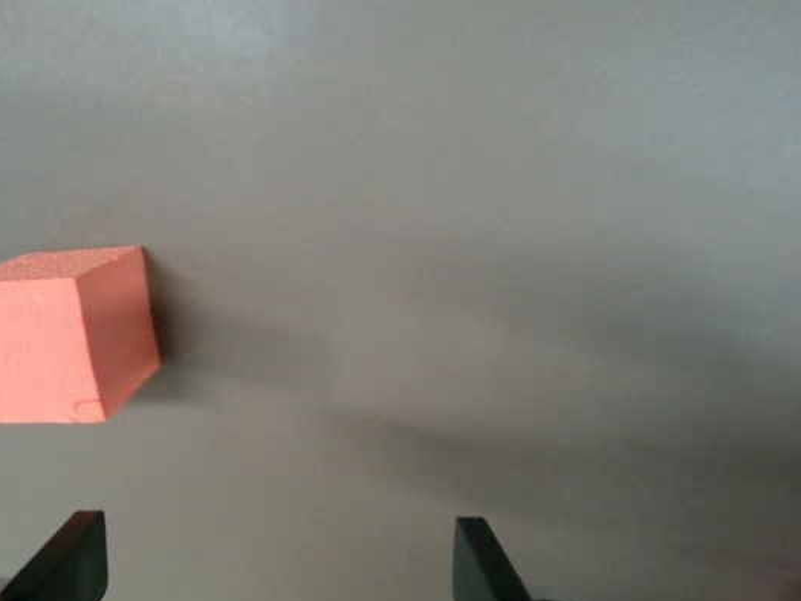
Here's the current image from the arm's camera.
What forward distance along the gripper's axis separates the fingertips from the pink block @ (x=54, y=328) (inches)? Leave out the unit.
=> 2.9
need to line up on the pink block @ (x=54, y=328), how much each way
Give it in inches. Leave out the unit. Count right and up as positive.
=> -3.7, +2.1
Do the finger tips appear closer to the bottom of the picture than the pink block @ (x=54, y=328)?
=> yes
